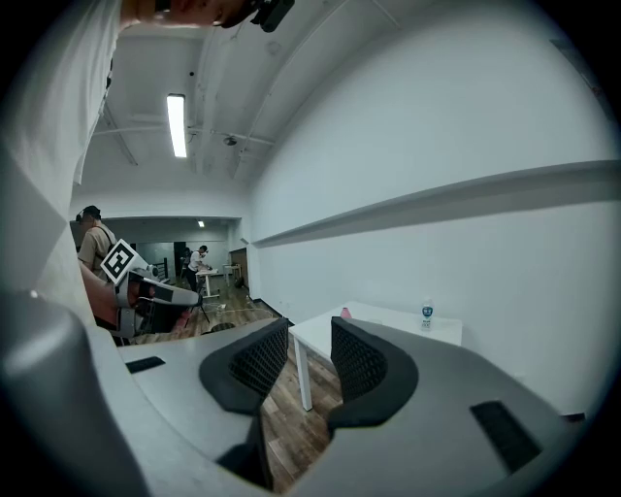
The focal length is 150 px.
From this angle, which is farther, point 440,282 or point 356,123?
point 356,123

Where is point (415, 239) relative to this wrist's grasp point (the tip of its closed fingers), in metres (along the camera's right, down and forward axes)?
(0.693, -0.094, 0.694)

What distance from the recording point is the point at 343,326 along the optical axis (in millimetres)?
90

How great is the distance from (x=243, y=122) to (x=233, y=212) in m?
2.10

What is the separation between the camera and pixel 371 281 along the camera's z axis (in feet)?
3.53

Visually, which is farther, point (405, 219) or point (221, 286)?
point (221, 286)

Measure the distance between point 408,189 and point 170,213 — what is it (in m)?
4.04

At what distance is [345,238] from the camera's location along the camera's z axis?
4.243 ft

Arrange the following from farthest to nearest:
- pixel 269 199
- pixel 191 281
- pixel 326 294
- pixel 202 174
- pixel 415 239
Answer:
pixel 191 281 → pixel 202 174 → pixel 269 199 → pixel 326 294 → pixel 415 239

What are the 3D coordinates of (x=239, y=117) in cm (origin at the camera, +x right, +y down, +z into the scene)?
(-99.6, -190.2, 166.9)

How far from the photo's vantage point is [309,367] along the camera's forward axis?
132.3 cm

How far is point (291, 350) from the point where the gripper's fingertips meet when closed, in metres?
1.95

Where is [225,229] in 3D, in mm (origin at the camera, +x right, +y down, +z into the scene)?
(-3106, -629, 5259)

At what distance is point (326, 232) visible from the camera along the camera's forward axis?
4.943 feet

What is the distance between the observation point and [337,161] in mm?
1130

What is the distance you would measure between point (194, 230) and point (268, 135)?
4370mm

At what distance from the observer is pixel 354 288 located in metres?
1.21

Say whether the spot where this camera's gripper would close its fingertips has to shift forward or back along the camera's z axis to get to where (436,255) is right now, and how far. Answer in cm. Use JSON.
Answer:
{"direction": "forward", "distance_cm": 59.1}

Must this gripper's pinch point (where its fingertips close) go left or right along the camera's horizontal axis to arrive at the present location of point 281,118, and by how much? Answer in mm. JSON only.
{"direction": "left", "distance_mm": 361}

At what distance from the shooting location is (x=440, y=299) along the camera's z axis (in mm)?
662

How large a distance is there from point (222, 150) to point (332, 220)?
2.86 m

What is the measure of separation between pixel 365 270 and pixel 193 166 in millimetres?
4025

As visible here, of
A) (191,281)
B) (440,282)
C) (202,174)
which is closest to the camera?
(440,282)

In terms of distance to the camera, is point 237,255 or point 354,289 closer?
point 354,289

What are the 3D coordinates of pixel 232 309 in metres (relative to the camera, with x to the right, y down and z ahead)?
(-1.680, 1.441, 3.006)

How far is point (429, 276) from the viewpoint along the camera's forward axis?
72.8 cm

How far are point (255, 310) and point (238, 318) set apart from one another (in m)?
0.50
